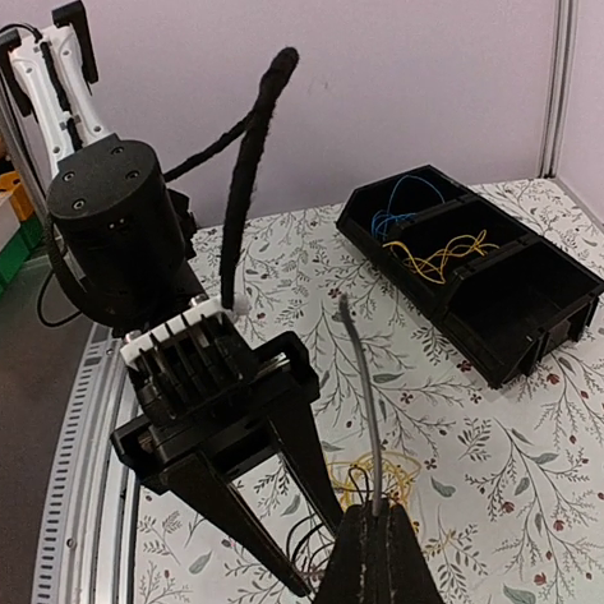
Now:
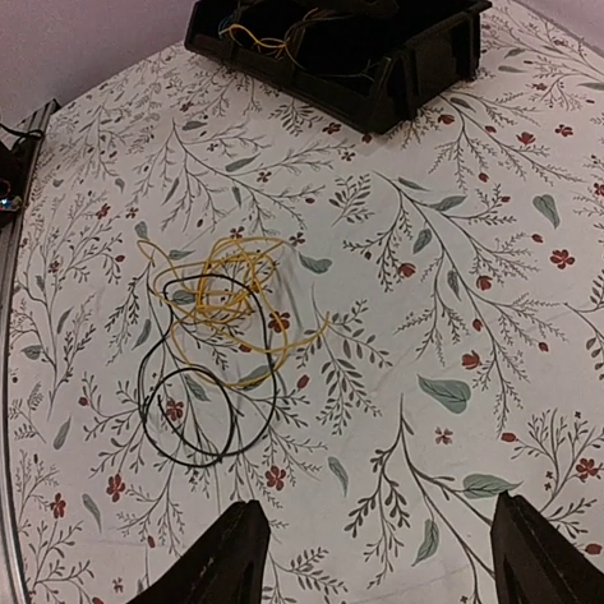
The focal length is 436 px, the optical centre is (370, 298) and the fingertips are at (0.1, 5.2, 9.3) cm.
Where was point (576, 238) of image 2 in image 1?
out of view
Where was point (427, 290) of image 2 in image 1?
[519, 525]
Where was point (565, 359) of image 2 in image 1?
[600, 586]
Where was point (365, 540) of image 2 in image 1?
out of view
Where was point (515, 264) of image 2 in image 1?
[582, 515]
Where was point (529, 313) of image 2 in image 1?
[584, 551]
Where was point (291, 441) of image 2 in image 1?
out of view
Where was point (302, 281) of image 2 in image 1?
[431, 500]
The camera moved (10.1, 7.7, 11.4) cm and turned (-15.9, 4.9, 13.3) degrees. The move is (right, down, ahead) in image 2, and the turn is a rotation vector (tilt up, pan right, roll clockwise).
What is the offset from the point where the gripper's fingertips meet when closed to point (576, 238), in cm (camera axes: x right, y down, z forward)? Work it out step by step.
Match in image 1: out of view, so can't triangulate
Depth by eye ≈ 29.0 cm
Right of the camera ≈ 14.9 cm
Down from the camera ≈ -4.4 cm
From the fingertips = (right, down, depth) - fingertips = (14.9, -4.4, 29.0) - (0.1, 5.2, 9.3) = (14.8, -9.6, 19.7) cm
If I closed now, would that point be between the fingertips? no
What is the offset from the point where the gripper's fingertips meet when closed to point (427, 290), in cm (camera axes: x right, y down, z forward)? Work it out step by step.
Match in image 1: (519, 525)
Lens distortion: too large to triangulate
Depth by eye ≈ 28.7 cm
Right of the camera = (x - centre x) · depth / focal length = (427 - 370) · 28.7 / 436 = 3.8 cm
Down from the camera = (y - centre y) · depth / focal length = (290 - 298) · 28.7 / 436 = -0.5 cm
From the fingertips = (right, down, depth) - fingertips = (3.8, -0.5, 28.7) - (0.1, 5.2, 9.3) = (3.7, -5.7, 19.4) cm
If I closed now, would that point be between the fingertips? no
